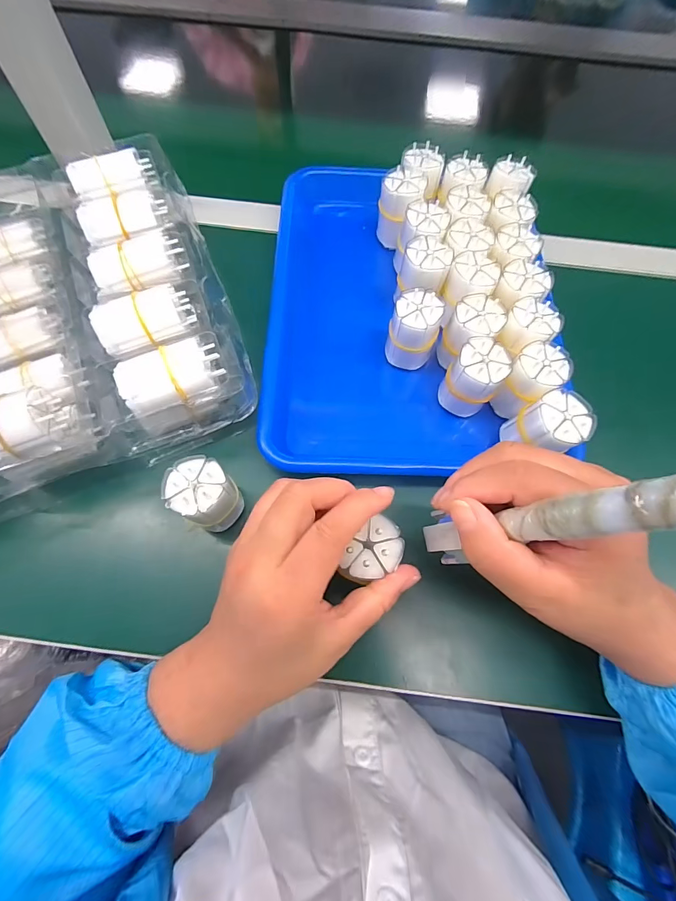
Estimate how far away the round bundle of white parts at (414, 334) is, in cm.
31.2
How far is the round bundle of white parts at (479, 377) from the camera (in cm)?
29.7
